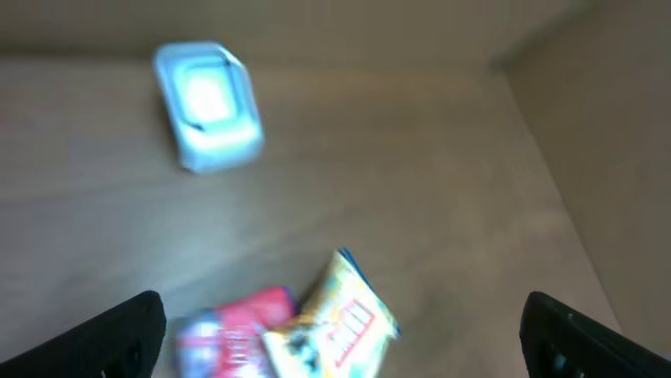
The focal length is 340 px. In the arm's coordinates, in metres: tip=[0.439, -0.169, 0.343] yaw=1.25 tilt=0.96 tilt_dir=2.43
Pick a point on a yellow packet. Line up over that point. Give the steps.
Yellow packet: pixel (338, 316)
Where the gripper would land: (191, 325)
Gap right in the picture ≈ 0.158 m
Gap up in the picture ≈ 0.013 m
Picture right, in the arm's axes = (cos(yaw), sin(yaw)) = (cos(1.25), sin(1.25)) = (0.315, 0.949)
Picture up, in the arm's axes = (-sin(yaw), cos(yaw)) = (-0.949, 0.315)
Move = gap right × picture right + gap up × picture up = 0.158 × (0.315, 0.949) + 0.013 × (-0.949, 0.315) = (0.037, 0.154) m
Goal = tip + move = (0.439, -0.169) + (0.037, 0.154) = (0.476, -0.015) m
Length of the move = √(0.037² + 0.154²) = 0.158 m
Lined up already (within 0.02 m)? 0.158 ≥ 0.02, so no
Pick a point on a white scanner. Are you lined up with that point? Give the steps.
White scanner: pixel (207, 104)
Where the gripper would land: (191, 325)
Gap right in the picture ≈ -0.027 m (as if seen from straight overhead; perspective puts the point's pixel right of the landing spot)
Gap up in the picture ≈ 0.232 m
Picture right, in the arm's axes = (cos(yaw), sin(yaw)) = (cos(1.25), sin(1.25)) = (0.315, 0.949)
Picture up, in the arm's axes = (-sin(yaw), cos(yaw)) = (-0.949, 0.315)
Move = gap right × picture right + gap up × picture up = -0.027 × (0.315, 0.949) + 0.232 × (-0.949, 0.315) = (-0.229, 0.047) m
Goal = tip + move = (0.439, -0.169) + (-0.229, 0.047) = (0.210, -0.122) m
Length of the move = √((-0.229)² + 0.047²) = 0.234 m
Lined up (within 0.02 m)? 0.234 ≥ 0.02, so no
